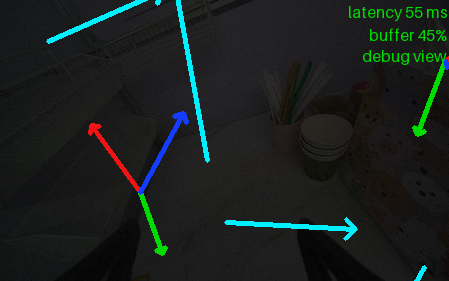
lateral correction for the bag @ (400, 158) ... right
